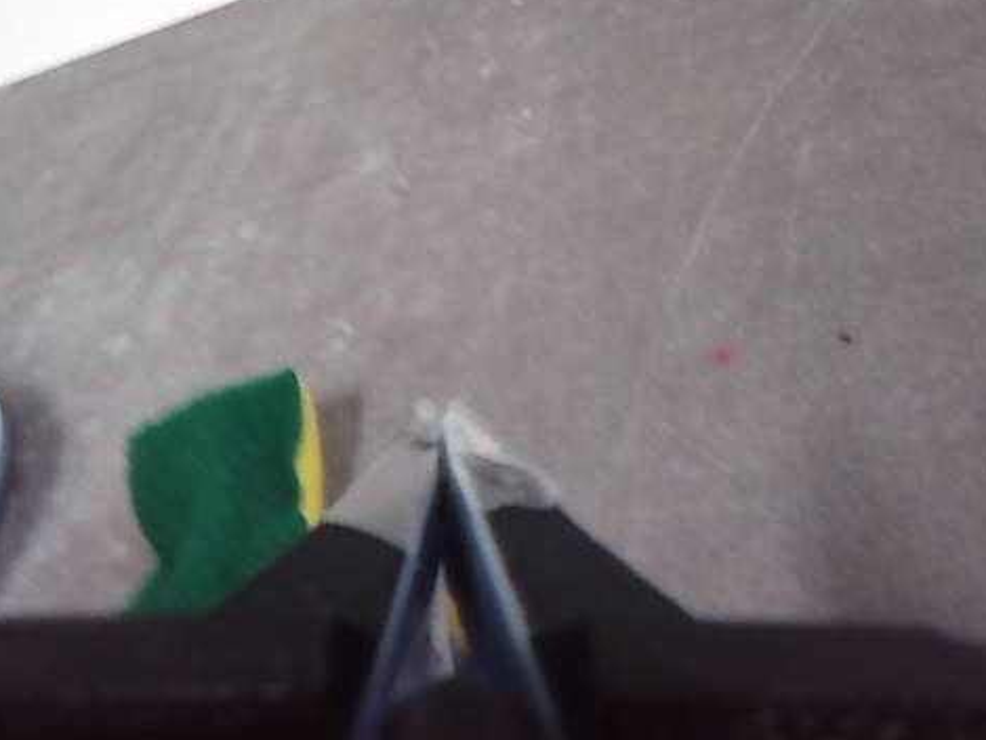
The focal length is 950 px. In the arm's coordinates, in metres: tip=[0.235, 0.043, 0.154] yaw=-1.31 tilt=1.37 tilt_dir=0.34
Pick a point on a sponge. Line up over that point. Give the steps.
Sponge: at (223, 469)
Spot straight below the gripper: below the picture
Offset right in the picture ≈ -0.117 m
Offset up in the picture ≈ 0.135 m
Picture right, in the arm's axes = (cos(yaw), sin(yaw)) = (cos(-1.31), sin(-1.31)) = (0.258, -0.966)
Picture up, in the arm's axes = (-sin(yaw), cos(yaw)) = (0.966, 0.258)
Move = offset right * picture right + offset up * picture up = -0.117 * (0.258, -0.966) + 0.135 * (0.966, 0.258) = (0.100, 0.148) m
Target = tip + move = (0.235, 0.043) + (0.100, 0.148) = (0.335, 0.191) m
Length of the move = sqrt(0.100^2 + 0.148^2) = 0.179 m
Lined up to begin with (within 0.02 m)? 0.179 >= 0.02, so no
